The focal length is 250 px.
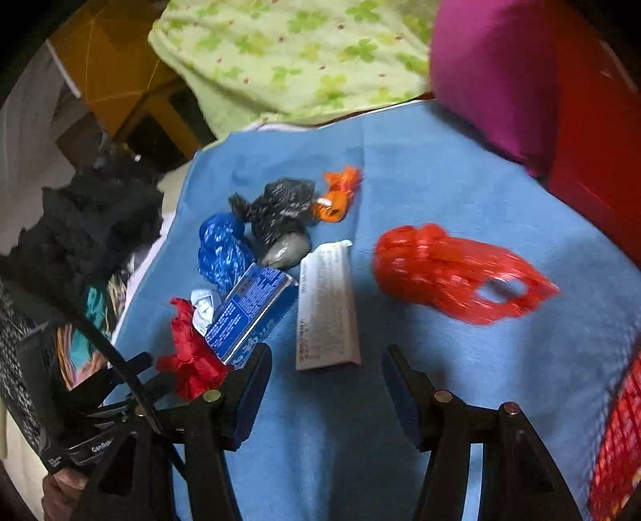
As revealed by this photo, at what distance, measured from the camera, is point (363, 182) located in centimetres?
28.2

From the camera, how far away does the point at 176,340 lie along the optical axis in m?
0.21

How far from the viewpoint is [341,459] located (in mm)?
133

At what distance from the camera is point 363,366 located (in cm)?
16.7

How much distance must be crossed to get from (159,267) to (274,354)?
41.6 cm

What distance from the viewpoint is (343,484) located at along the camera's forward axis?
12.2 centimetres

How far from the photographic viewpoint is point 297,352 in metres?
0.18

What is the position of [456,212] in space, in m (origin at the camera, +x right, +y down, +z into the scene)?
(0.126, -0.067, 0.204)

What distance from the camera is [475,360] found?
136 millimetres

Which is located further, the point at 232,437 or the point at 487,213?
the point at 487,213

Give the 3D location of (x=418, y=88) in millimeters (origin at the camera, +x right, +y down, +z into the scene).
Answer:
(254, -521, 471)

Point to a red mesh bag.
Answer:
[617,441]

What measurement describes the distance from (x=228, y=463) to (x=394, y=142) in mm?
448

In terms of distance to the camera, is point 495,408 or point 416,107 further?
point 416,107

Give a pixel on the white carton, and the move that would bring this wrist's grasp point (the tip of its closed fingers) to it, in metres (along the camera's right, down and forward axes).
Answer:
[327, 308], offset (0.001, -0.017, 0.050)

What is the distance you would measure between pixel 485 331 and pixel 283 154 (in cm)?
49.7

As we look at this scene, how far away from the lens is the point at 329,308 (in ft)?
0.59

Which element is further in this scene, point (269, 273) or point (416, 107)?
point (416, 107)

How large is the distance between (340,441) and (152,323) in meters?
0.36
